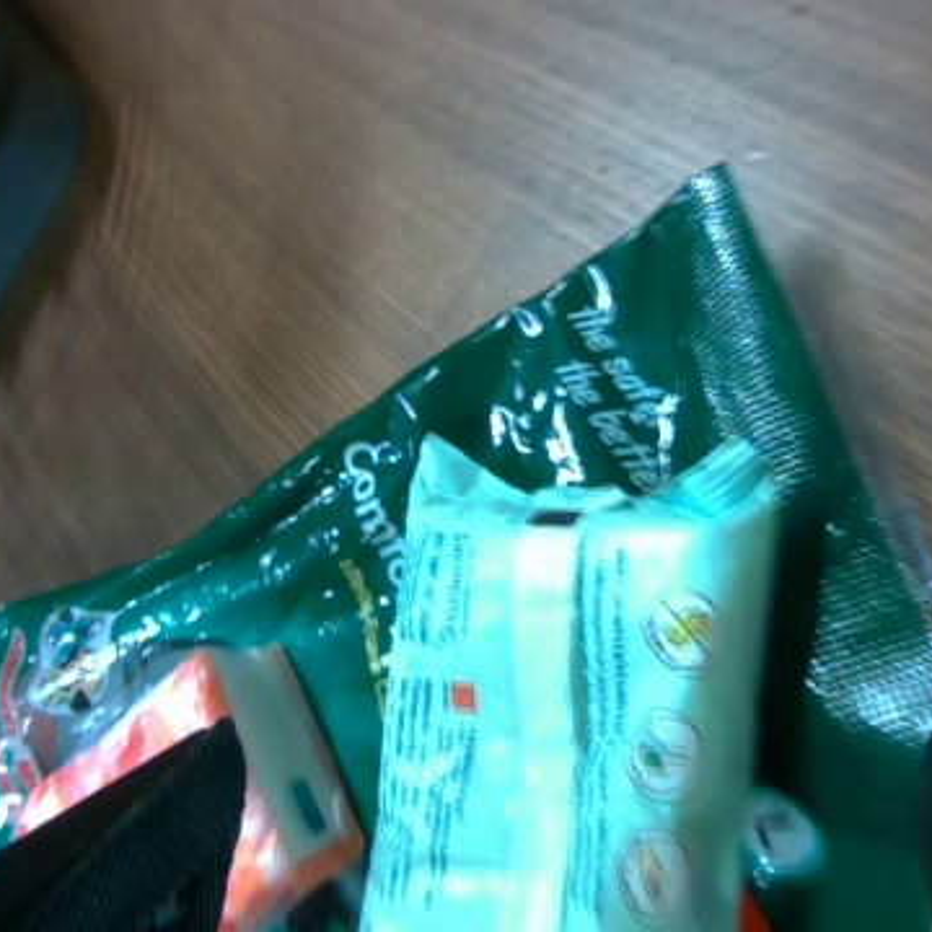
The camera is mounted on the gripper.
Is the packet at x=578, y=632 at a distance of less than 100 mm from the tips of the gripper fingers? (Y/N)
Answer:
Y.
